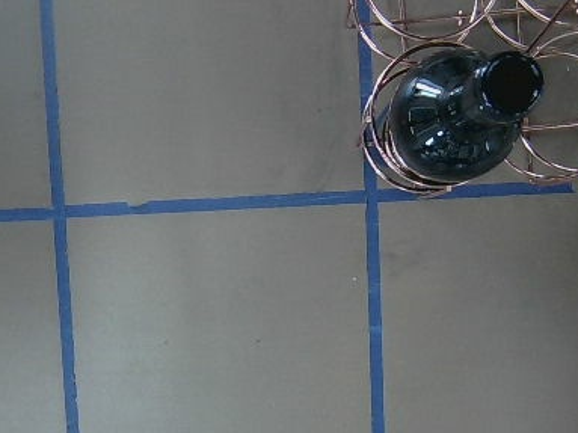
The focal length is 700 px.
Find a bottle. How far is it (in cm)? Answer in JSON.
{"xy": [442, 91], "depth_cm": 36.0}
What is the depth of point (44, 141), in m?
0.543
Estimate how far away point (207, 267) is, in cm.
54.8
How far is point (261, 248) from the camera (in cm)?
54.6
